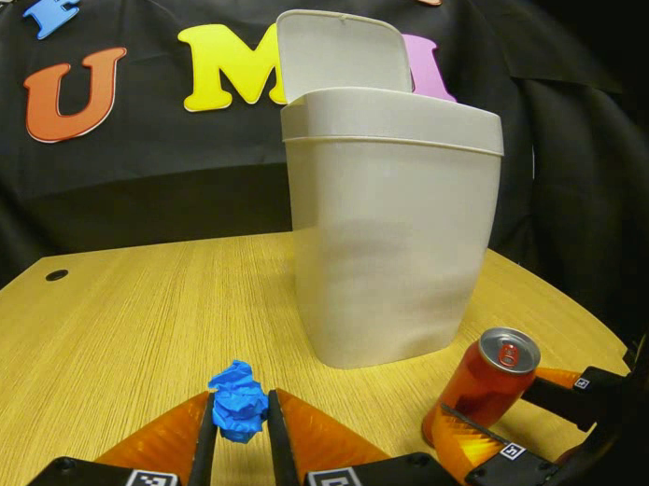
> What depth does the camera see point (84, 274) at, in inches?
16.8
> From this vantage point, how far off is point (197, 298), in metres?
0.381
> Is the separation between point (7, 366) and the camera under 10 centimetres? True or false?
false
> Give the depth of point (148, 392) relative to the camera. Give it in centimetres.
20.5
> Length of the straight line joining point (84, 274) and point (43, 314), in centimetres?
15.7
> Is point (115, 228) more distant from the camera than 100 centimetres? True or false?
false
